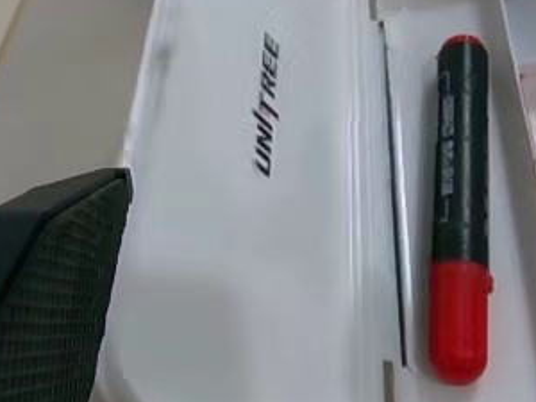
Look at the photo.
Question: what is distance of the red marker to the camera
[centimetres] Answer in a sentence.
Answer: Its depth is about 19.4 cm.

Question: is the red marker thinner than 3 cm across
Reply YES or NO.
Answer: YES.

